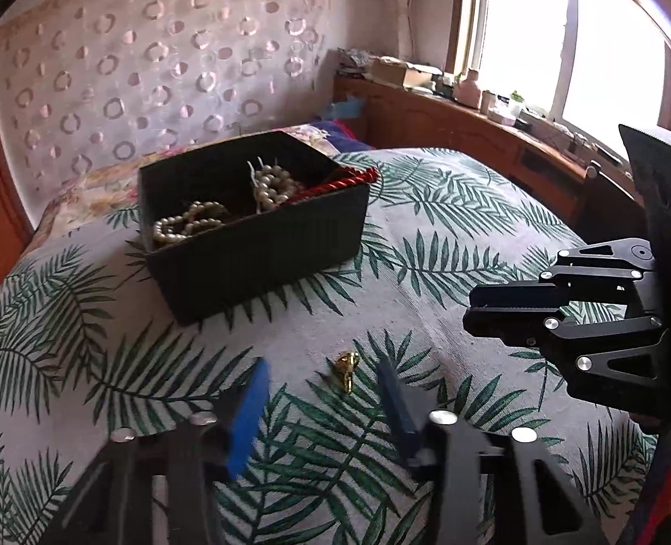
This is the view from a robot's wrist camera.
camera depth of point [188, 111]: 58 in
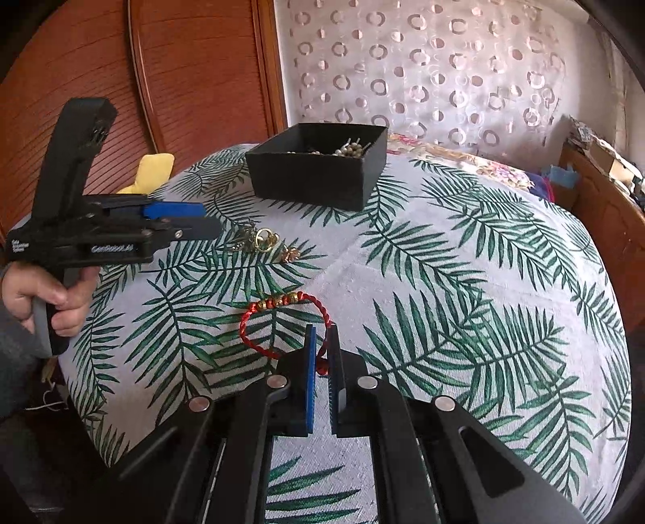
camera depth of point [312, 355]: 4 in
